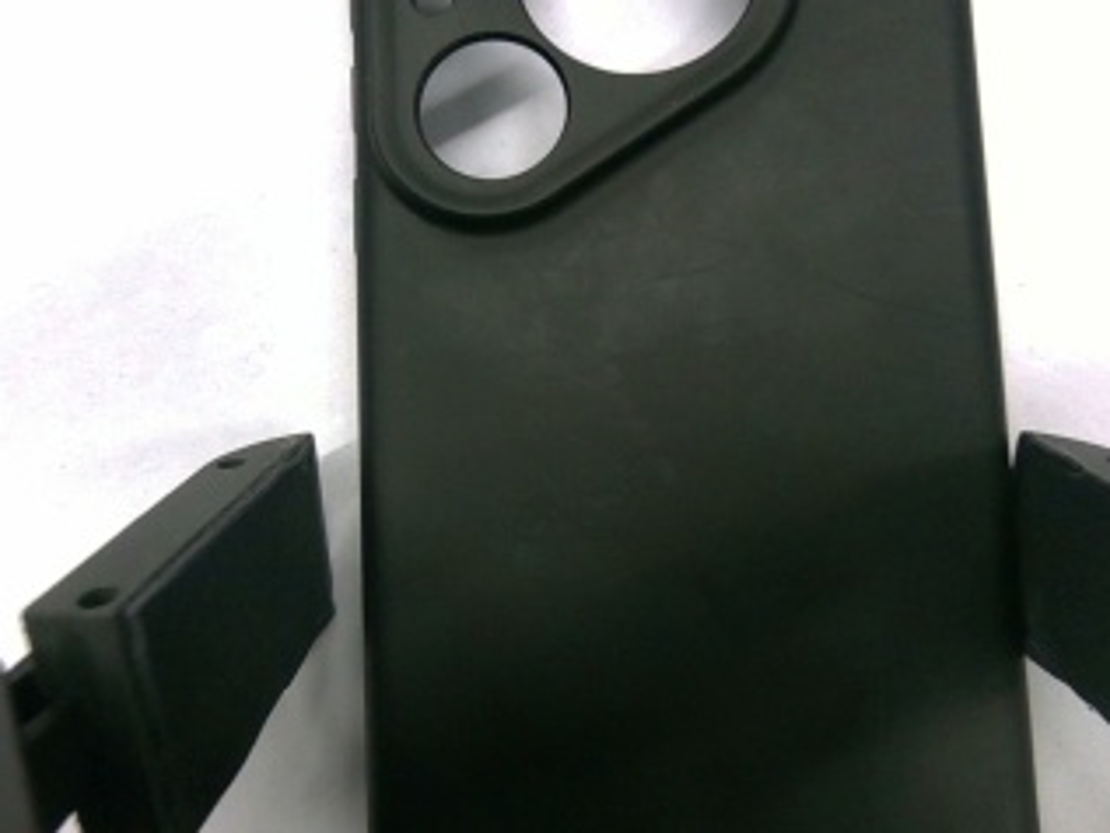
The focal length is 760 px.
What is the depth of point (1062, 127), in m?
0.105
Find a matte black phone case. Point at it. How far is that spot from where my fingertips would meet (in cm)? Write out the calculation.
Where the fingertips would meet: pixel (667, 456), depth: about 11.2 cm
Matte black phone case: pixel (695, 638), depth: about 8.1 cm
Forward = object depth - fingertip depth = 8.1 - 11.2 = -3.1 cm
Right of the fingertips: about 0.0 cm
Down from the fingertips: about 1.8 cm
Straight-line distance = sqrt(forward^2 + right^2 + down^2) = sqrt((-3.1)^2 + 0.0^2 + 1.8^2) = 3.6 cm
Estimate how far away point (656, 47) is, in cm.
10.7
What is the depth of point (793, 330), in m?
0.084
